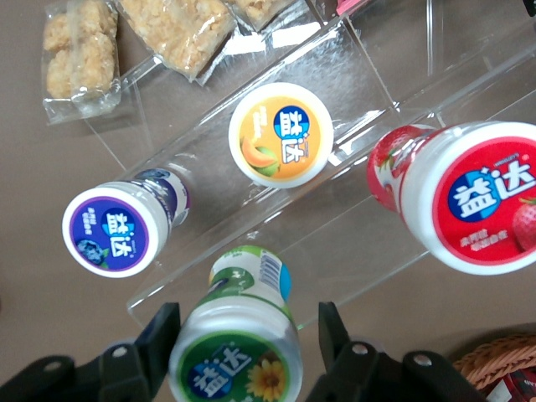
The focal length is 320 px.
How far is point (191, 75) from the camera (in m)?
0.277
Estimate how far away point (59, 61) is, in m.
0.288
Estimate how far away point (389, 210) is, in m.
0.200
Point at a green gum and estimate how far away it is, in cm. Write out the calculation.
Location: (242, 346)
Opposite edges: (184, 323), (294, 323)
Size in the image = 294 − 184 = 110 px
Physical size ≈ 4.5 cm
Depth = focal length × physical size ÷ size in the image = 320 × 4.5 ÷ 110 = 13.1 cm
